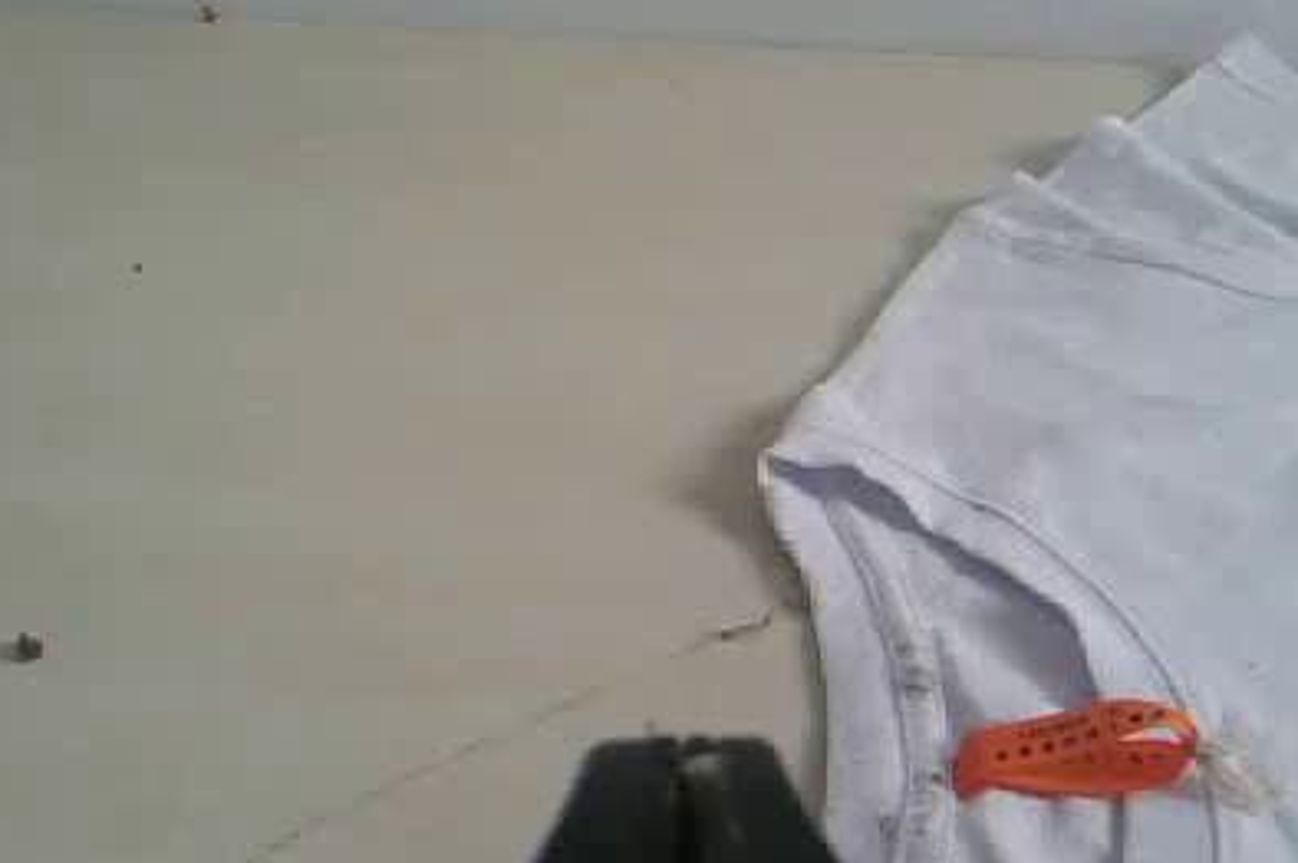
Considering only the image's vertical axis, to reach the white T-shirt at (x=1177, y=443), which way does the orange tag need to move?
Answer:
Up
Would a 0.72 centimetres gap between the fingers be too small for the orange tag?
Answer:
Yes
Holding the camera still, in which sideways direction must the white T-shirt at (x=1177, y=443) be moved to be centred in the image?
Answer:
Left
